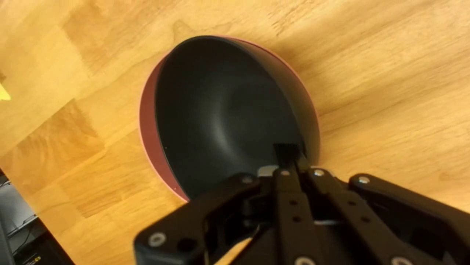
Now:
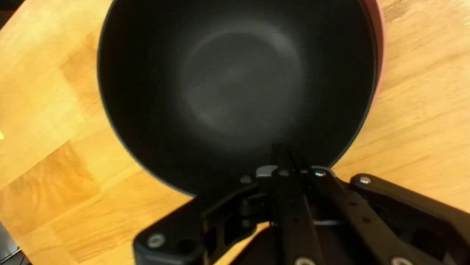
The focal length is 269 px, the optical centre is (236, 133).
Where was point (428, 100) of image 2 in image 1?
[405, 46]
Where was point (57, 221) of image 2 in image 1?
[65, 178]
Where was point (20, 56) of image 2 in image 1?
[24, 16]
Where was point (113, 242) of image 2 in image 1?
[117, 196]
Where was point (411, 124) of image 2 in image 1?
[390, 69]
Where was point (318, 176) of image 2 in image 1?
on the gripper
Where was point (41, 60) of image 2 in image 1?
[44, 20]
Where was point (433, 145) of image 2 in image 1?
[409, 89]
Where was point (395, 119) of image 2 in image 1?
[375, 65]
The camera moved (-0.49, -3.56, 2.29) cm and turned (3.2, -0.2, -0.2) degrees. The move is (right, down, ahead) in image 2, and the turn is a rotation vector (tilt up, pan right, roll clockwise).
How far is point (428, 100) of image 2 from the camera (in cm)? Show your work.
In image 1: (405, 46)
Lens distortion: small
With the camera's turn undone = (405, 46) rotated by (-3.2, 0.2, 0.2) degrees = (404, 63)
Shift in y = 63 − 100 = -37 px
Pixels from centre = 63 − 133 = -70 px
Depth = (focal length × move down − pixels from centre × move ahead) / shift = (269 × (-3.56) − (-70) × 2.29) / (-37) = (-957.64 − (-160.3)) / (-37) = -797.34 / (-37) = 21.5 cm
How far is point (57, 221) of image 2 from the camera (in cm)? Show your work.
In image 1: (65, 178)
Lens distortion: small
With the camera's turn undone = (65, 178) rotated by (-3.2, 0.2, 0.2) degrees = (64, 193)
Shift in y = 193 − 221 = -28 px
Pixels from centre = 193 − 133 = 60 px
Depth = (focal length × move down − pixels from centre × move ahead) / shift = (269 × (-3.56) − 60 × 2.29) / (-28) = (-957.64 − 137.4) / (-28) = -1095.04 / (-28) = 39.1 cm
